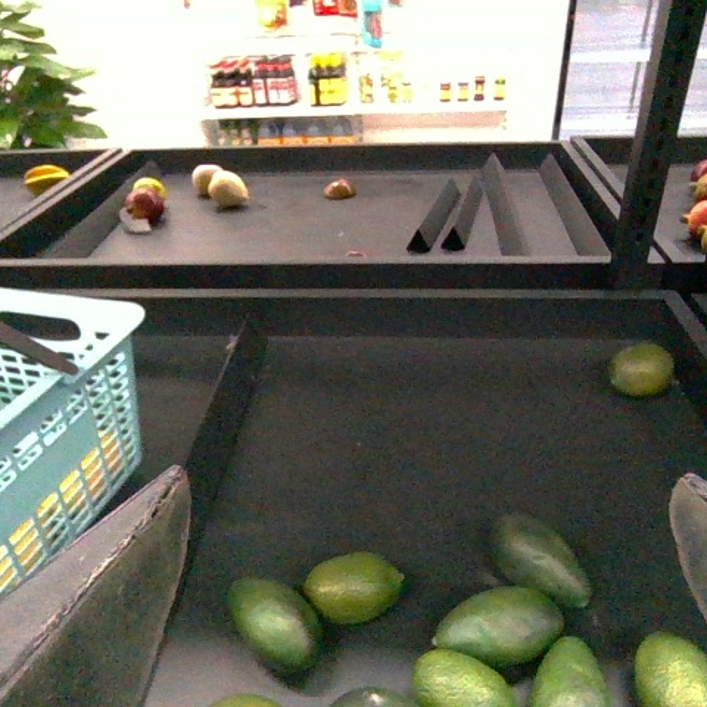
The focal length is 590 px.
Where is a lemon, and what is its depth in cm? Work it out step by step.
Position in the image: (354, 588)
Endpoints: (324, 615), (382, 557)
Size in the image = √((382 - 324)² + (615 - 557)²) = 82 px
Real size ≈ 6.9 cm
Distance from the camera = focal length × real size / size in the image = 590 × 6.9 / 82 = 49.6 cm
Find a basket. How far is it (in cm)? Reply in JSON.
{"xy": [43, 445], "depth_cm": 47.9}
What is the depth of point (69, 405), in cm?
50.3
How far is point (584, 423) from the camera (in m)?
0.730
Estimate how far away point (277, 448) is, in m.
0.709
